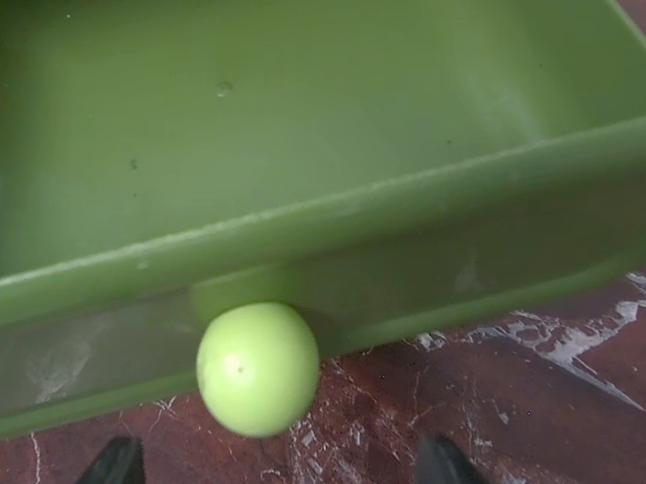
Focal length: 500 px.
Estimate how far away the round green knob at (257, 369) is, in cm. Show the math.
True span ≈ 2.2 cm
Edges: (196, 369), (318, 369)
Span in the image = 318 − 196 = 122 px
Depth = focal length × true span ÷ span in the image = 500 × 2.2 ÷ 122 = 9.0 cm
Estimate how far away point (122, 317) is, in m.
0.085
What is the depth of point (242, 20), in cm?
19.0
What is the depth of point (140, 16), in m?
0.199
